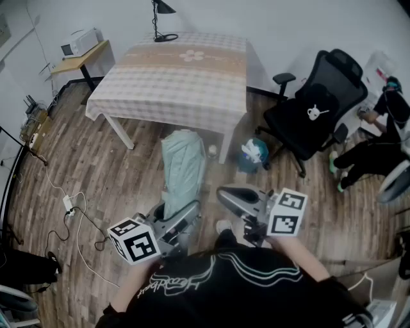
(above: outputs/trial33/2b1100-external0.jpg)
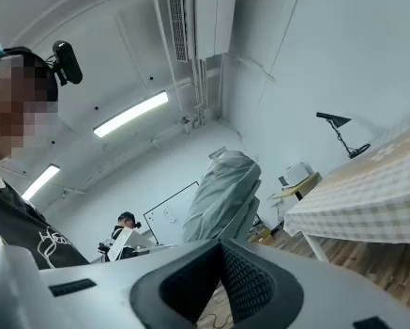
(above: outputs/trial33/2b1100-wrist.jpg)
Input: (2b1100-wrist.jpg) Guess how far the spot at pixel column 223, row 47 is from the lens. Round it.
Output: Maybe 6 ft.
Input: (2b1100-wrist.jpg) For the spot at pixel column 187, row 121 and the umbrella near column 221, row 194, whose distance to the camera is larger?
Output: The spot at pixel column 187, row 121, I'd say.
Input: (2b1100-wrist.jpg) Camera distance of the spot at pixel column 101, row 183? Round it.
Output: 10 ft.
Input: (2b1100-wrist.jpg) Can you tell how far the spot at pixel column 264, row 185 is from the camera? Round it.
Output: Approximately 10 ft.
